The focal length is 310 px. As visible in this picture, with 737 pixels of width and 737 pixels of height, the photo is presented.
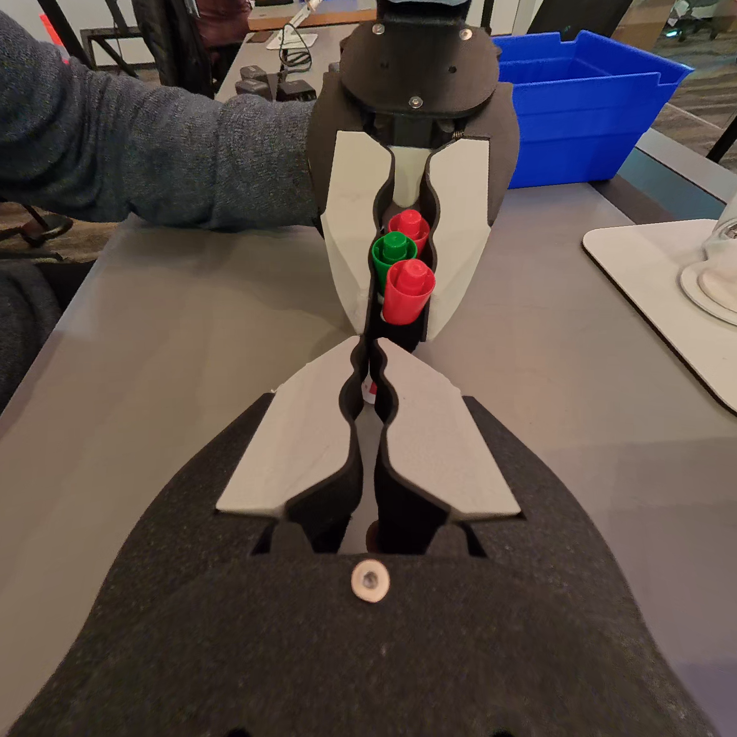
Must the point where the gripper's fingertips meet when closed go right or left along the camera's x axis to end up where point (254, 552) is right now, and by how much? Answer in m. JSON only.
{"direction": "left", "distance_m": 0.022}

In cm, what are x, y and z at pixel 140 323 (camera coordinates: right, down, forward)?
(-19.9, -3.9, 27.0)

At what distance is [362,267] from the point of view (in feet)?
0.424

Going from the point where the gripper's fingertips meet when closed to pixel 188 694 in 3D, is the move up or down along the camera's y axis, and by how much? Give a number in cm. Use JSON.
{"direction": "down", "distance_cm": 5.1}

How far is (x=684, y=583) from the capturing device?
152 mm

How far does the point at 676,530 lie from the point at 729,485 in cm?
4.8

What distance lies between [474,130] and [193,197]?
270mm

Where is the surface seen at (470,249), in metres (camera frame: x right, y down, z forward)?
(0.043, -0.051, 0.132)

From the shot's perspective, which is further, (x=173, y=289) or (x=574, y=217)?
(x=574, y=217)

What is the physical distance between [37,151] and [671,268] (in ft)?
1.824

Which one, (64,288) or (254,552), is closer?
(254,552)

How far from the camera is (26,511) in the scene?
7.17 inches

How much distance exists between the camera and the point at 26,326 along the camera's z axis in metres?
0.268

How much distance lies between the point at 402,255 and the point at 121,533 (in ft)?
0.694

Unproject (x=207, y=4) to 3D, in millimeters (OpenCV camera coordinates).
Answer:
(-748, -1697, 1439)

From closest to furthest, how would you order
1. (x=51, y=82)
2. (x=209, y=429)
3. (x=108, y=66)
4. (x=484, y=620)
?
(x=484, y=620), (x=209, y=429), (x=51, y=82), (x=108, y=66)

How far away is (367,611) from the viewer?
0.150 feet

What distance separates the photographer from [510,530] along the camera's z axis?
0.198 feet

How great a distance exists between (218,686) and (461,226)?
0.491 ft

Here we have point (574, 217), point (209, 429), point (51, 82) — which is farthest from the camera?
point (574, 217)

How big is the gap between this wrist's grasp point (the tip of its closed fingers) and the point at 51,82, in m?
0.338

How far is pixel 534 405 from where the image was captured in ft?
0.696

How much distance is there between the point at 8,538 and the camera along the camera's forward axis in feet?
0.570

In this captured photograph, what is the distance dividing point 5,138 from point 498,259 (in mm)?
419

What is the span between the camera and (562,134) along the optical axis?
333 mm

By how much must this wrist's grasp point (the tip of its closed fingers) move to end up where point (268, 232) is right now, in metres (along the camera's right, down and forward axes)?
(-0.112, -0.142, 0.203)

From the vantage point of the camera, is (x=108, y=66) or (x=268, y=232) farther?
(x=108, y=66)
